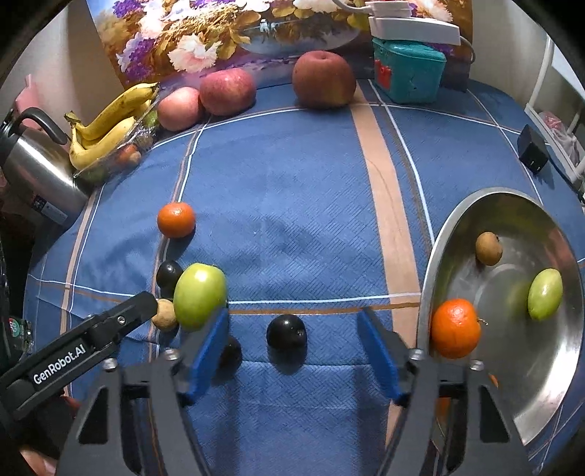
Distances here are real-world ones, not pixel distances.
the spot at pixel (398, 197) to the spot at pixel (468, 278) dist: 9.1 cm
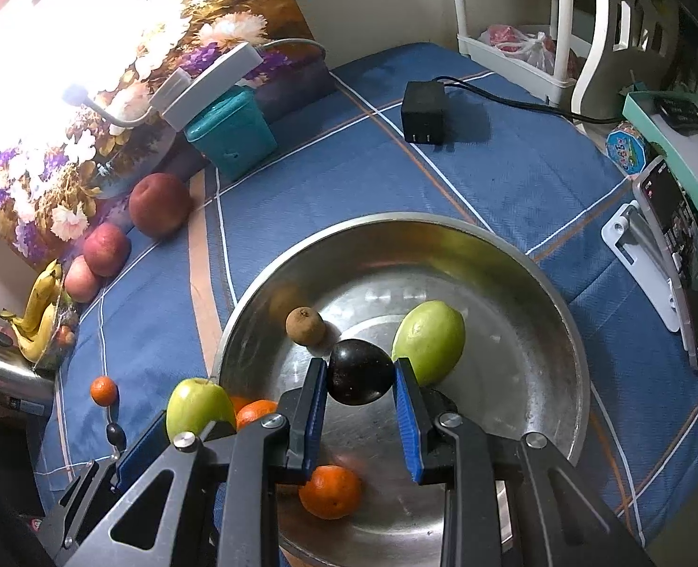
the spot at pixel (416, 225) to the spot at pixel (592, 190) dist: 18.3 cm
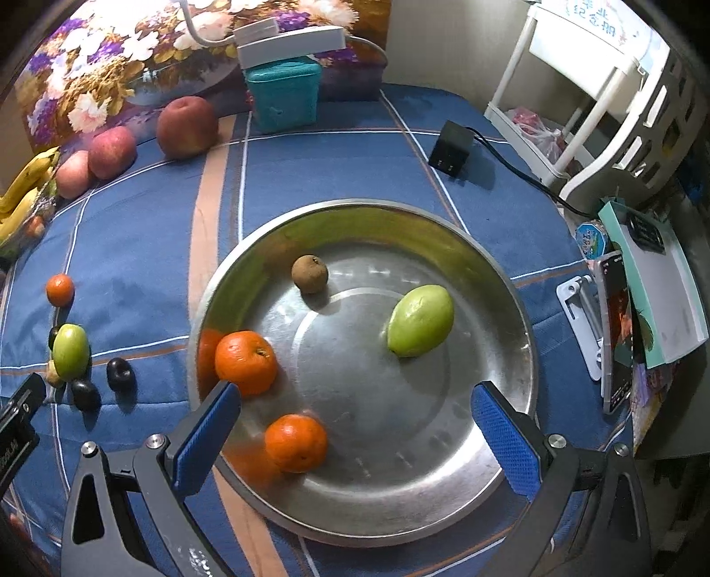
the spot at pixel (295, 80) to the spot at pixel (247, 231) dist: 17.9 cm
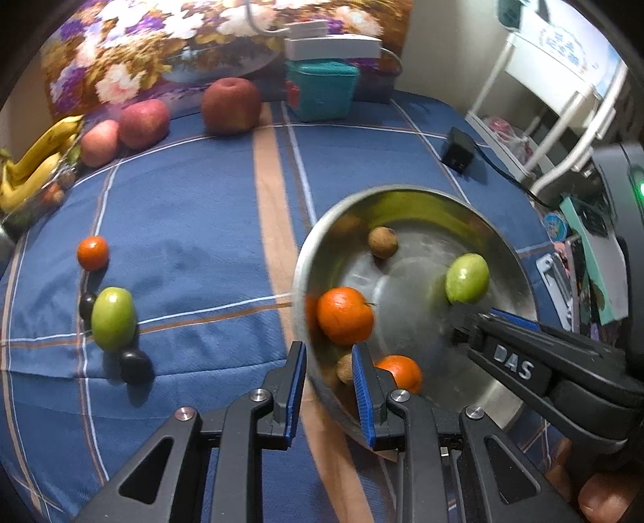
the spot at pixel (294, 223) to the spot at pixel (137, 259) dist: 14.8 cm
